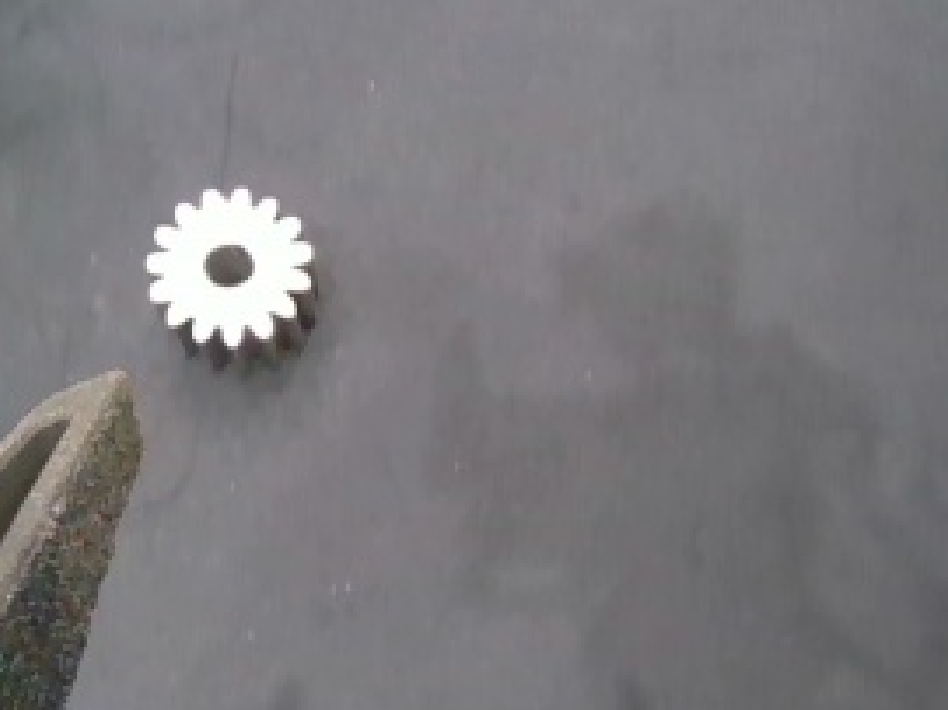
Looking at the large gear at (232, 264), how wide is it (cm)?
4.9 centimeters

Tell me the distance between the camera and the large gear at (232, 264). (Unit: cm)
36.2 centimeters

